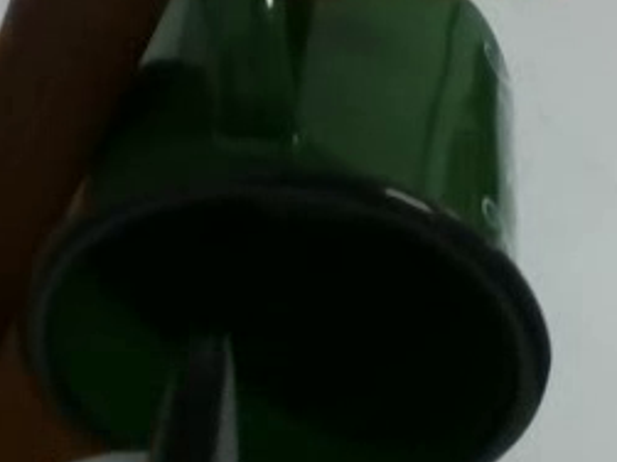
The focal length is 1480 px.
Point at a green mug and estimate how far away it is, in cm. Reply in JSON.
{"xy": [298, 180], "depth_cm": 23.0}
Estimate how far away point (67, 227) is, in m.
0.240
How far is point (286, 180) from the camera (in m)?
0.230
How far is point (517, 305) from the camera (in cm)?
24.9
